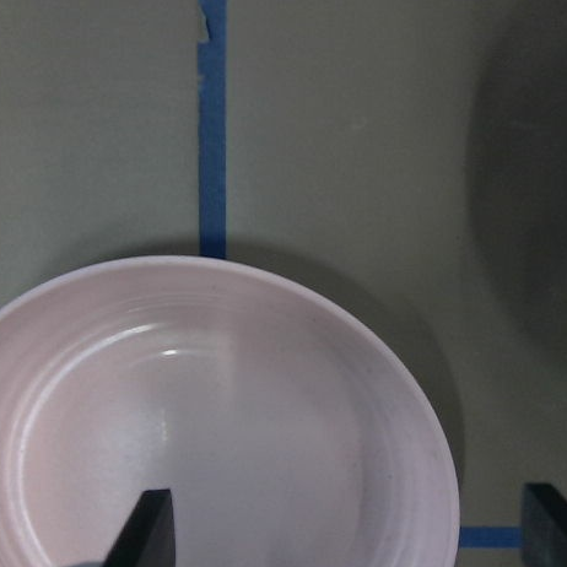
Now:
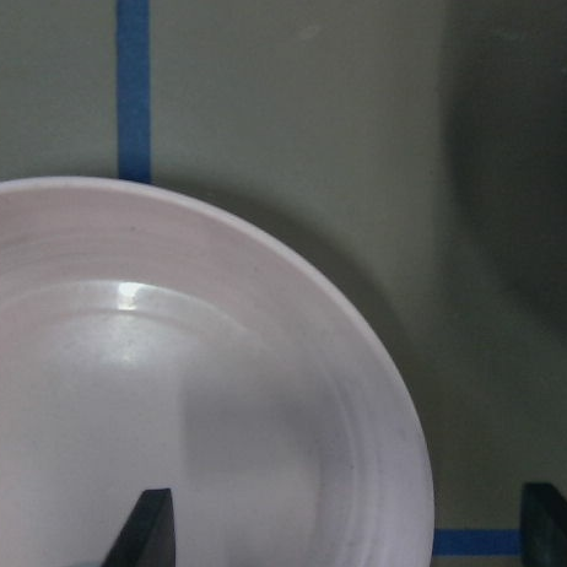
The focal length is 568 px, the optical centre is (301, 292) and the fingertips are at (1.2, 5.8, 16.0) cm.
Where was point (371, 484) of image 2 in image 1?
[406, 491]
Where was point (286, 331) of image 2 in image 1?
[337, 369]
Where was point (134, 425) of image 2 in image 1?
[210, 443]
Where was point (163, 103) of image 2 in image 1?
[237, 185]
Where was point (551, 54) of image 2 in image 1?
[560, 140]
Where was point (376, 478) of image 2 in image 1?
[410, 486]
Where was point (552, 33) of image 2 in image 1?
[562, 122]
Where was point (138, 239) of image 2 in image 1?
[218, 296]
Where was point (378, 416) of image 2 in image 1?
[413, 437]
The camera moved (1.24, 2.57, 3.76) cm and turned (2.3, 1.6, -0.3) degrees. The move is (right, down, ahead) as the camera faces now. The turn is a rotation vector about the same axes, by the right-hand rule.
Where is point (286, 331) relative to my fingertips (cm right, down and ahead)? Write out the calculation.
Same point in image 1: (337, 369)
Lens distortion: small
Corrected for the turn = (337, 369) rotated by (-2.3, -1.6, 0.3) degrees = (321, 392)
Disparity in y = 392 − 331 = 61 px
Pixels from centre = 392 − 292 = 100 px
Depth = (focal length × move down − pixels from centre × move ahead) / disparity = (568 × 2.57 − 100 × 3.76) / 61 = (1459.76 − 376) / 61 = 1083.76 / 61 = 17.8 cm
Right of the camera = (x − centre x) × depth / focal length = (286 − 301) × 17.8 / 568 = -0.5 cm
Down from the camera = (y − centre y) × depth / focal length = (331 − 292) × 17.8 / 568 = 1.2 cm
From the fingertips = (right, down, depth) − fingertips = (-0.5, 1.2, 17.8) − (1.2, 5.8, 16.0) = (-1.7, -4.6, 1.8) cm
If I closed now, would that point be between the fingertips? no
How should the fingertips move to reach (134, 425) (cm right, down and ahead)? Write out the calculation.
Same point in image 1: (210, 443)
Lens distortion: small
Corrected for the turn = (210, 443) rotated by (-2.3, -1.6, 0.3) degrees = (192, 468)
Disparity in x = 192 − 134 = 58 px
Pixels from centre = 192 − 301 = -109 px
Depth = (focal length × move right − pixels from centre × move ahead) / disparity = (568 × 1.24 − (-109) × 3.76) / 58 = (704.32 − (-409.84)) / 58 = 1114.16 / 58 = 19.2 cm
Right of the camera = (x − centre x) × depth / focal length = (134 − 301) × 19.2 / 568 = -5.6 cm
Down from the camera = (y − centre y) × depth / focal length = (425 − 292) × 19.2 / 568 = 4.5 cm
From the fingertips = (right, down, depth) − fingertips = (-5.6, 4.5, 19.2) − (1.2, 5.8, 16.0) = (-6.8, -1.3, 3.2) cm
If I closed now, would that point be between the fingertips? no
